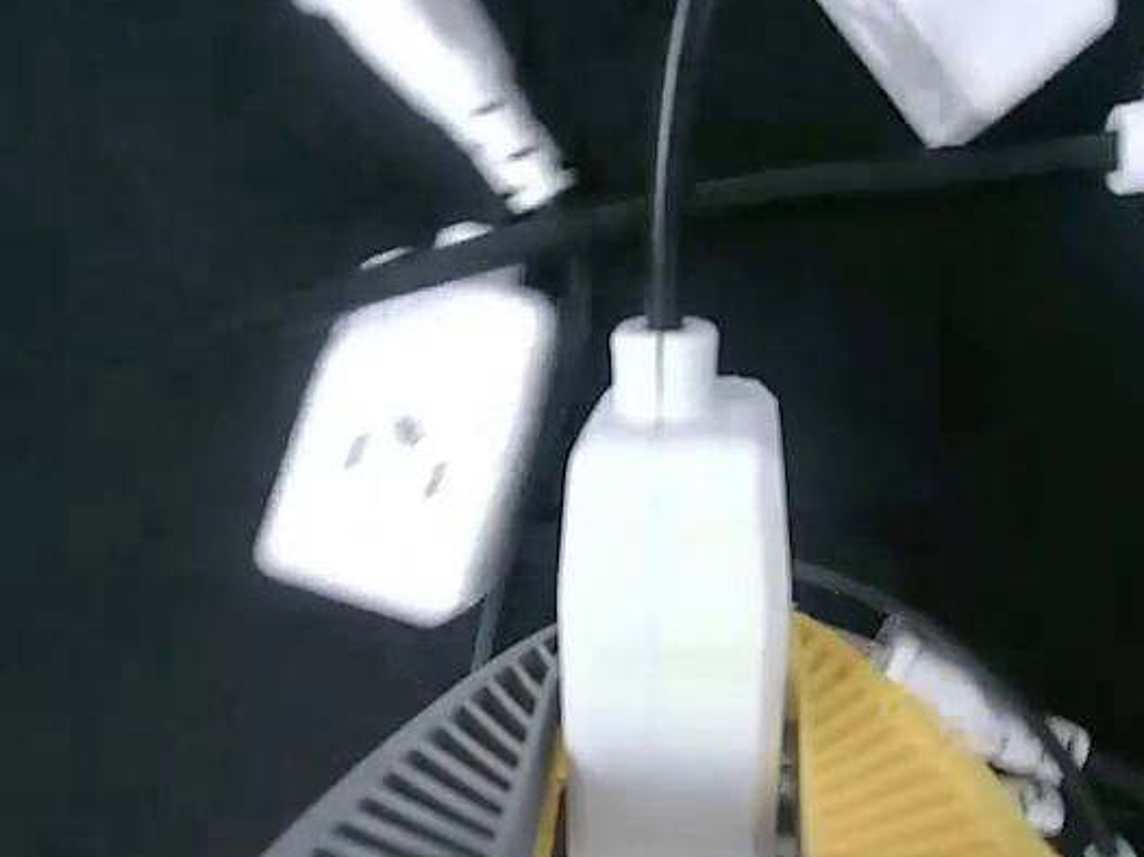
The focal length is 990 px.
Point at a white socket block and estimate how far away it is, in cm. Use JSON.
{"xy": [675, 599], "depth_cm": 10.5}
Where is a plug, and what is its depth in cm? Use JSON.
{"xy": [388, 512], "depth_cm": 13.7}
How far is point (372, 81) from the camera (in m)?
0.145
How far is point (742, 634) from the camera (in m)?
0.105
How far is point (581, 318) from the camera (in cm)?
15.3
